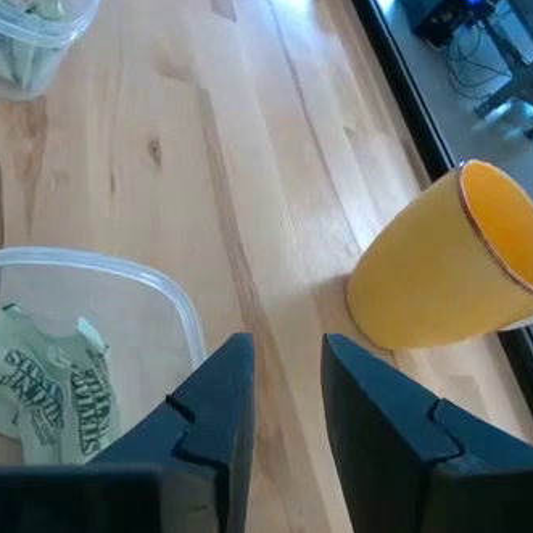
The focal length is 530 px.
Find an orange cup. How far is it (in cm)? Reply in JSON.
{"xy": [462, 274], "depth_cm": 25.5}
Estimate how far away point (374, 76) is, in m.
0.521
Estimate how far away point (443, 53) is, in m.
3.345
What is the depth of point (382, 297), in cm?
29.8
